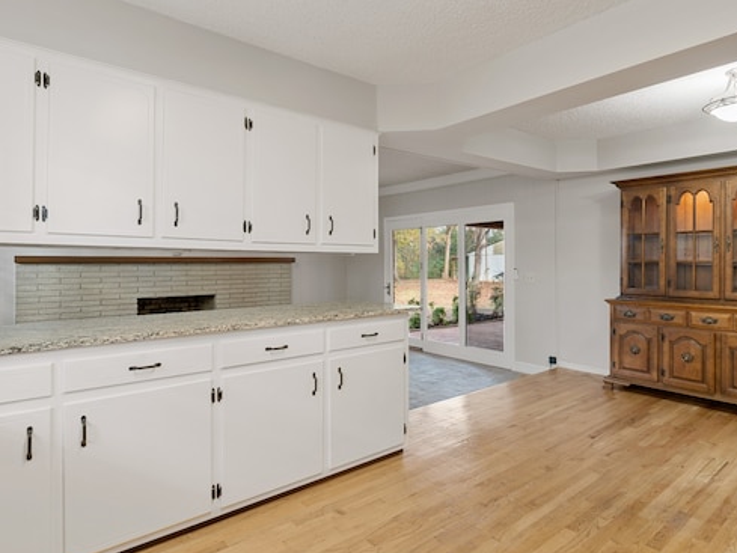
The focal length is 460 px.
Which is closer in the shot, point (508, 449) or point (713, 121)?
point (508, 449)

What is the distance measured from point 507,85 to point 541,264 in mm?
3190

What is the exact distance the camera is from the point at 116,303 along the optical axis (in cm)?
555

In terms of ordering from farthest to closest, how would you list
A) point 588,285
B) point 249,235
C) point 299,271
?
point 299,271 > point 588,285 > point 249,235

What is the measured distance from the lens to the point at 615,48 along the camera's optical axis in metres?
2.24

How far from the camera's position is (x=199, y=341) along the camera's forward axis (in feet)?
7.53

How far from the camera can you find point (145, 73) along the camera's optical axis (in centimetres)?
238

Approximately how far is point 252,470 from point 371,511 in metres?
0.65

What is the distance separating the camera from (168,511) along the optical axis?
222 cm

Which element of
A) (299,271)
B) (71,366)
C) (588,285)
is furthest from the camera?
(299,271)

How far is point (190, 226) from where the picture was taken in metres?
2.51

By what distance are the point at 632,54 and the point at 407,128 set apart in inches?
59.4

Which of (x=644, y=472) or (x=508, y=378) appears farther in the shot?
(x=508, y=378)

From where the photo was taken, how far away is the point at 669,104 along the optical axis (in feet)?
11.6

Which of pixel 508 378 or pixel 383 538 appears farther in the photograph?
pixel 508 378

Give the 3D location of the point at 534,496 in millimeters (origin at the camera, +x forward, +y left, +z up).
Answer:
(2544, -922, -1214)

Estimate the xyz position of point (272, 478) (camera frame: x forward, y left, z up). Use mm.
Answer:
(2539, 506, -1072)

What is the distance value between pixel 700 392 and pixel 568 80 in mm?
3127

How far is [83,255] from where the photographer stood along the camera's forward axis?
5293 millimetres

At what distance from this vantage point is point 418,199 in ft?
23.3

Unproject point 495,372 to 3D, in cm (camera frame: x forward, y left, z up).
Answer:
(566, -157, -119)

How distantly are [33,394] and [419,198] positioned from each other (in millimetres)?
5826

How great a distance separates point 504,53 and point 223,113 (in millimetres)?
1711
